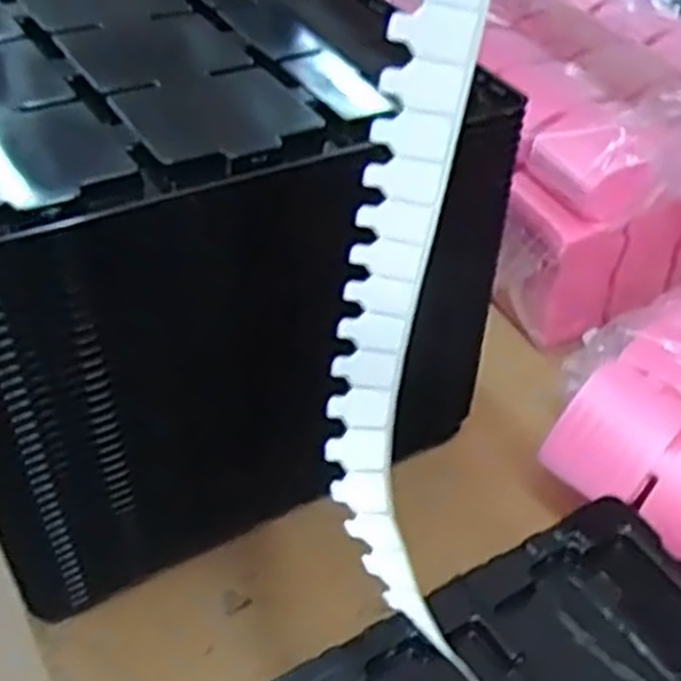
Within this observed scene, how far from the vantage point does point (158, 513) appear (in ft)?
1.908

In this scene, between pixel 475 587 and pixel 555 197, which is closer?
pixel 475 587

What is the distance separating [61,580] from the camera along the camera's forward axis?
56.4cm

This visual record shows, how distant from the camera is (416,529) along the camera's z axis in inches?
27.85

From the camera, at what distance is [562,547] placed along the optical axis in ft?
1.590

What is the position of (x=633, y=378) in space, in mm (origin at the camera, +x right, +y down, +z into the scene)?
(209, 28, 623)

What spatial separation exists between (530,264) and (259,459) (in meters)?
0.296

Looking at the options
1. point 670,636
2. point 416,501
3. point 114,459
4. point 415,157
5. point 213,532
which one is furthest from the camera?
point 416,501

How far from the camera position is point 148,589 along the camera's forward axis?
598mm

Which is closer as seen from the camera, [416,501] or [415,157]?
[415,157]

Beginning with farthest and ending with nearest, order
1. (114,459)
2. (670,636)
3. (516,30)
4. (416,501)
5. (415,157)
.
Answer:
(516,30) > (416,501) > (114,459) > (670,636) > (415,157)

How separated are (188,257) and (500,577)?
0.236 meters

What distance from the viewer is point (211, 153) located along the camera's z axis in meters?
0.472

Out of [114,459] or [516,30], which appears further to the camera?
[516,30]

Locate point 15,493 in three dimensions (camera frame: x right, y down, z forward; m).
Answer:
(-0.177, 0.085, 0.512)

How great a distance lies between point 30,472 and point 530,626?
0.278 meters

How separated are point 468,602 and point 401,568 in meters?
0.080

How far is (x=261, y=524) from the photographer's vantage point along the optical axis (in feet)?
2.066

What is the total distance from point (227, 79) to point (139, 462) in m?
0.229

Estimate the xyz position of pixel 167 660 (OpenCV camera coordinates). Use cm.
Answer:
(-10.6, 20.2, 57.0)

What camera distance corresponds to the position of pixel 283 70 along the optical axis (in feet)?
1.771

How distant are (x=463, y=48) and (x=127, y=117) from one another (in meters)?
0.244

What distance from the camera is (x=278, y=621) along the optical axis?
59.2 centimetres
